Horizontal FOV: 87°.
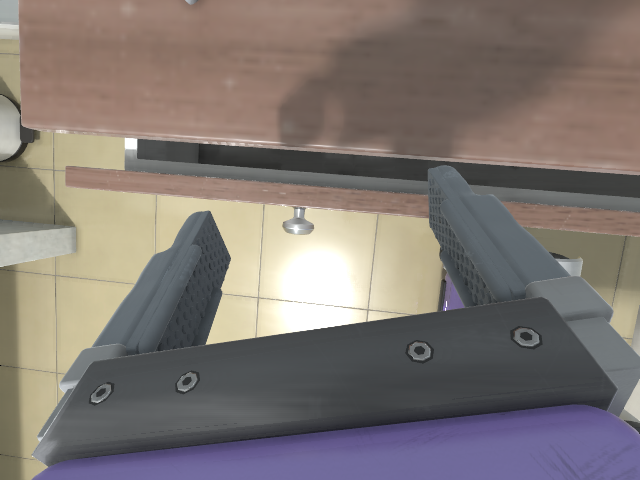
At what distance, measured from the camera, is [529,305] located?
6.3cm

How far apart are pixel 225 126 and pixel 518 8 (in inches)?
8.09

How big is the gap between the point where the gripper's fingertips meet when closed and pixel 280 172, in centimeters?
15.6

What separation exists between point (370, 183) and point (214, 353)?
0.242 meters

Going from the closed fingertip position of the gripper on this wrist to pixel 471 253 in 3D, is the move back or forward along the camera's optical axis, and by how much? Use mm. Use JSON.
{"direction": "back", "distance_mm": 58}

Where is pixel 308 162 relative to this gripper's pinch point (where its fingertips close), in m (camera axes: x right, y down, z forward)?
(-0.015, -0.085, 0.264)

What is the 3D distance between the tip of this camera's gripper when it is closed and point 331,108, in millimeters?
113

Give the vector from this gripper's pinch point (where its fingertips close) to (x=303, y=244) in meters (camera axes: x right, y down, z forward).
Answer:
(-0.059, 0.026, 1.059)

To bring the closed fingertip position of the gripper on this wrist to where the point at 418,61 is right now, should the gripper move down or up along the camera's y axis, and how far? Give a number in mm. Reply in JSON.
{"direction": "up", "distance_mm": 108}

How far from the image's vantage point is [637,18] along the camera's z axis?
210 mm

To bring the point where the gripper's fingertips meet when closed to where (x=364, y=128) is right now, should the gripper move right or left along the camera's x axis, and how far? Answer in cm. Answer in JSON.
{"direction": "right", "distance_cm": 3.0}

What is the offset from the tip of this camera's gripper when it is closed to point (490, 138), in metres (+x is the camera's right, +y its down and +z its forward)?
(0.113, -0.057, 0.073)

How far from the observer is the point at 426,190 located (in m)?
0.287

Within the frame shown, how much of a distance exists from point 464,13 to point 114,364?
264 mm

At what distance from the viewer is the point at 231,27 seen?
233 millimetres

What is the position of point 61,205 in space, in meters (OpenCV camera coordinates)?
(-0.975, -0.130, 1.282)

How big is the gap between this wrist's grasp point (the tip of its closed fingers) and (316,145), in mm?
101

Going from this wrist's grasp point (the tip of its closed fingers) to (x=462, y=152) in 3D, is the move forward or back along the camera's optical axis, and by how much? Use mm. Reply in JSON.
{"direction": "forward", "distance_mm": 75}

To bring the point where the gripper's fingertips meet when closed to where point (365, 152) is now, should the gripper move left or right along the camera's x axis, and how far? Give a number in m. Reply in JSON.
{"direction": "right", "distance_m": 0.031}

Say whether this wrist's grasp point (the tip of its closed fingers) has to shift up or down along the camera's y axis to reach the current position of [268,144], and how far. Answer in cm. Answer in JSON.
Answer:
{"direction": "up", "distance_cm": 5.8}
